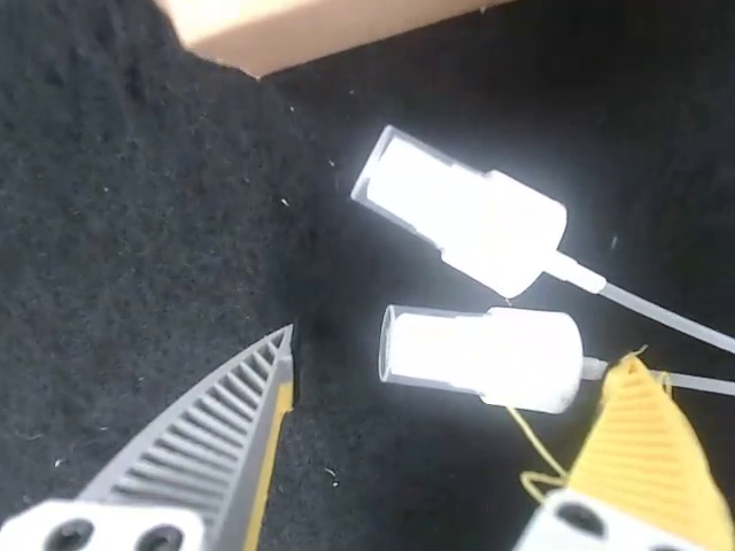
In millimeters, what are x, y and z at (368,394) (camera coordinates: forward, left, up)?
(133, -3, -32)

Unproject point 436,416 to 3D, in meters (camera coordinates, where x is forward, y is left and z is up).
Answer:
(0.133, -0.021, -0.037)

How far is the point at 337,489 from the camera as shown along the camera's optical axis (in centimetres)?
13.7

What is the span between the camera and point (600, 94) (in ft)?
0.390

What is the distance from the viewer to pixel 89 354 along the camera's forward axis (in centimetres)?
13.2

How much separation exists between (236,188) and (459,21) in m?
0.063

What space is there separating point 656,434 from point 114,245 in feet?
0.400

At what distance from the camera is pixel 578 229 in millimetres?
124

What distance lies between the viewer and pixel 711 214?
123 millimetres

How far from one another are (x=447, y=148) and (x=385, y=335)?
0.045m

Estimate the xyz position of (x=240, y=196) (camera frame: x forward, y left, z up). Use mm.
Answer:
(124, 27, 17)

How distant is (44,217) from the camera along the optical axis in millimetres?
127

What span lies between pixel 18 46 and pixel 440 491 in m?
0.150

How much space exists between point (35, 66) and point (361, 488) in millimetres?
131

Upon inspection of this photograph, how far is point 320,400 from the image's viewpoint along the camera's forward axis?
133 mm

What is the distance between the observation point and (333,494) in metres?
0.138

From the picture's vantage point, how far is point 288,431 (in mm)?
135
